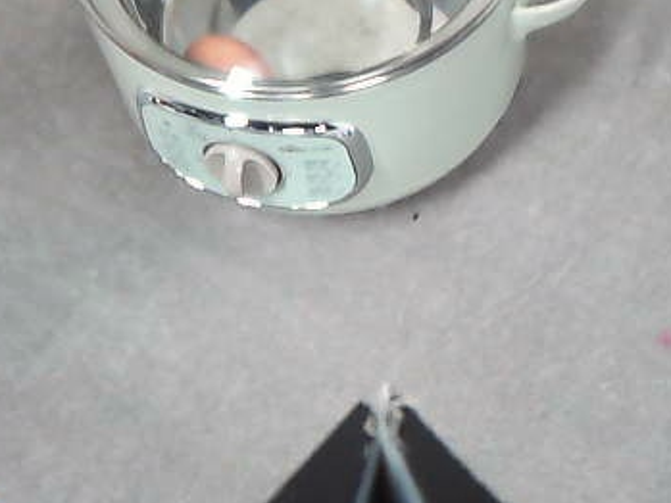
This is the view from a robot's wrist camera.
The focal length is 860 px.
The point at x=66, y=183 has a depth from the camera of 54.6 cm.
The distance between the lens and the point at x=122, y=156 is 55.0 cm.
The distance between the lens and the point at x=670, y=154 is 50.9 cm.
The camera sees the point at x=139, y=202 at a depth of 53.6 cm.
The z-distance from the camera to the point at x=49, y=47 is 59.1 cm.
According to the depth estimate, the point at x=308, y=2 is 55.1 cm from the camera.
